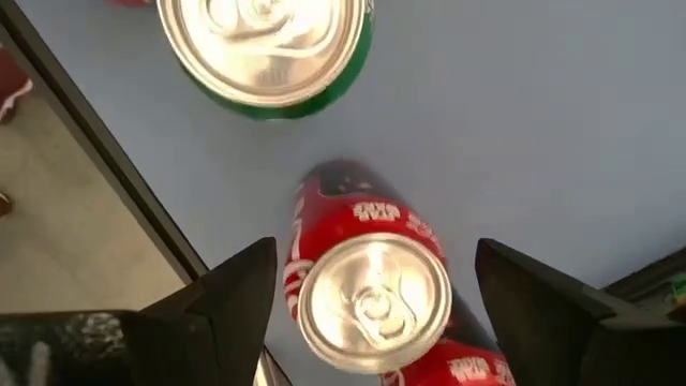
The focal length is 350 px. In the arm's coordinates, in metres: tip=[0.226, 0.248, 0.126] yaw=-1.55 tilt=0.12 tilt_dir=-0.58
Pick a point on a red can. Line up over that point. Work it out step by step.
Red can: pixel (373, 306)
Where the gripper would land: (379, 251)
Error right in the picture ≈ -0.002 m
Error up in the picture ≈ -0.019 m
Picture right, in the arm's axes = (cos(yaw), sin(yaw)) = (cos(-1.55), sin(-1.55)) = (0.021, -1.000)
Picture up, in the arm's axes = (-sin(yaw), cos(yaw)) = (1.000, 0.021)
Move = error right × picture right + error up × picture up = -0.002 × (0.021, -1.000) + (-0.019) × (1.000, 0.021) = (-0.019, 0.002) m
Goal = tip + move = (0.226, 0.248) + (-0.019, 0.002) = (0.207, 0.250) m
Distance to move = √((-0.019)² + 0.002²) = 0.019 m
Already lined up (within 0.02 m)? 0.019 < 0.02, so yes
